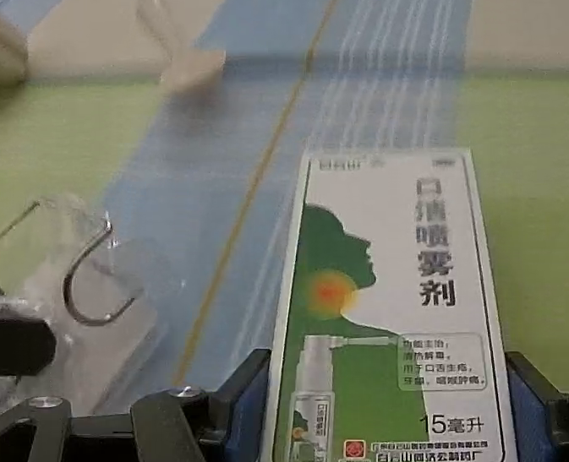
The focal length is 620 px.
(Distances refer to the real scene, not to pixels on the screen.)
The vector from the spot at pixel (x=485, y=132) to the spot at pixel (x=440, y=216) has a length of 103 mm.
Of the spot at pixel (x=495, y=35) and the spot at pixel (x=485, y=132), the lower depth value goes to the spot at pixel (x=485, y=132).
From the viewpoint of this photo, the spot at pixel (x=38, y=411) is 88 mm away.
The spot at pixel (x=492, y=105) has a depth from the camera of 250 mm.
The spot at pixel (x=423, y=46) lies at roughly 286 mm from the camera.
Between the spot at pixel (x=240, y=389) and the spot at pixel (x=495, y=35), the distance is 233 mm.
